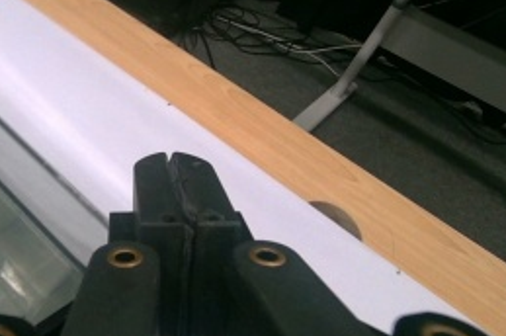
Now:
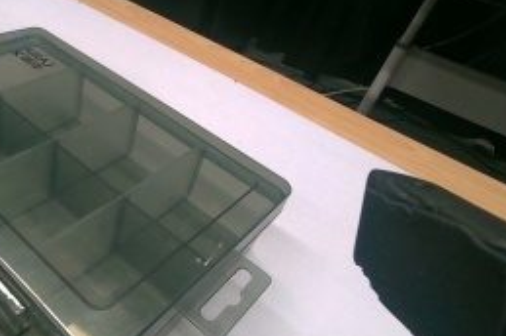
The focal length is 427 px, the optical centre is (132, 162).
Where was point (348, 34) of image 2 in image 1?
out of view
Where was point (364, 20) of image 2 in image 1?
out of view
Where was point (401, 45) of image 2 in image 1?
[397, 5]
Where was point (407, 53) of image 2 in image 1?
[403, 14]
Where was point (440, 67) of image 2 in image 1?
[436, 30]
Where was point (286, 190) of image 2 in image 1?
hidden
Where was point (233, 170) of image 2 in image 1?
hidden
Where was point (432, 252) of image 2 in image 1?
on the gripper
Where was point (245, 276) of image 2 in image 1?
out of view
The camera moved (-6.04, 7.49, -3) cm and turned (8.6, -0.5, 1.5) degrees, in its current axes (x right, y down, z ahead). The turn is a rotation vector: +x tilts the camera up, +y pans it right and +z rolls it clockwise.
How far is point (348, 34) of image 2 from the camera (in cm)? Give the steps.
Same point in image 1: out of view, so can't triangulate
Depth ≈ 182.6 cm
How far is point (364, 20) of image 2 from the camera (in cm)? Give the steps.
Same point in image 1: out of view, so can't triangulate
Depth ≈ 176.5 cm
